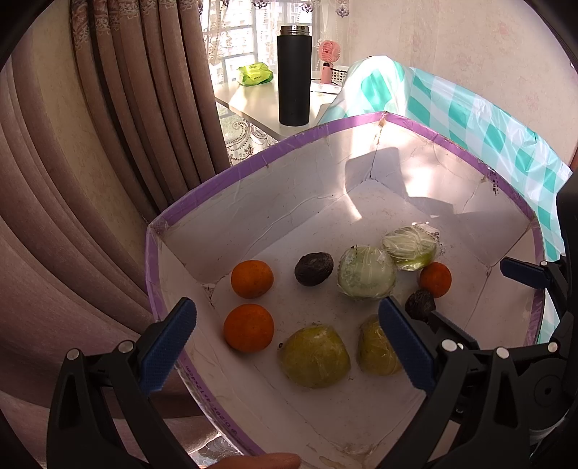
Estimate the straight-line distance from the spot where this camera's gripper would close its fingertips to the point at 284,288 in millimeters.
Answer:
103

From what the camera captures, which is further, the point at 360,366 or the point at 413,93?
the point at 413,93

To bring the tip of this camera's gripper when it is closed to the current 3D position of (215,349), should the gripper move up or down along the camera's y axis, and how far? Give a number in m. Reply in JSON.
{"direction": "down", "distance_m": 0.046}

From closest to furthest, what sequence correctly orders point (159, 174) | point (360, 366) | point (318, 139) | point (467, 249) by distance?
point (360, 366) → point (318, 139) → point (467, 249) → point (159, 174)

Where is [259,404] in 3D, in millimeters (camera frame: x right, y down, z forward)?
(-20, 116, 122)

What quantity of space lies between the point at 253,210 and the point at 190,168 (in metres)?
0.564

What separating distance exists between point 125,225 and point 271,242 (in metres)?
0.456

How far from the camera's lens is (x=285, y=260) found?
0.827ft

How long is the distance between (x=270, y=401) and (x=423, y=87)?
0.629 metres

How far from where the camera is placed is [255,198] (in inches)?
8.14

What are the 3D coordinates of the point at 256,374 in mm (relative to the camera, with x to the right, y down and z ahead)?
(-30, 127, 175)

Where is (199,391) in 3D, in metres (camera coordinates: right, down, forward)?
(-0.040, 0.070, 0.077)

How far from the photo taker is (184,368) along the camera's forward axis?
0.084 meters

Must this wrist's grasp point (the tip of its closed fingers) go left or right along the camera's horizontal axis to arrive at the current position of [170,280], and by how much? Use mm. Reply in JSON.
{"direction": "left", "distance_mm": 83}

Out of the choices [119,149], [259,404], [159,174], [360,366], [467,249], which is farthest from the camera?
[159,174]

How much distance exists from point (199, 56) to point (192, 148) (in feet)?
0.976

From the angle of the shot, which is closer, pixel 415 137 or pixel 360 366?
pixel 360 366

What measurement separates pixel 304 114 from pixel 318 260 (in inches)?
13.11

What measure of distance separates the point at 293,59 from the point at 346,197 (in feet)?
0.919

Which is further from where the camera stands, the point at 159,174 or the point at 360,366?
the point at 159,174

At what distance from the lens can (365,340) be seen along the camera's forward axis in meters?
0.175

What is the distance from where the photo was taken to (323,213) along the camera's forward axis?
291mm

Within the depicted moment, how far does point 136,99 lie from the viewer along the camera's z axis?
0.400m

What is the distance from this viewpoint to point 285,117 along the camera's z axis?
1.354ft

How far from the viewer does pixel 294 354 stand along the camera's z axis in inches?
6.59

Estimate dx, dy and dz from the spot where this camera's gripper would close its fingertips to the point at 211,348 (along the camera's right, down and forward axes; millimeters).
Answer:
(-53, 42, 3)

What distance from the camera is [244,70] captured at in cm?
66.9
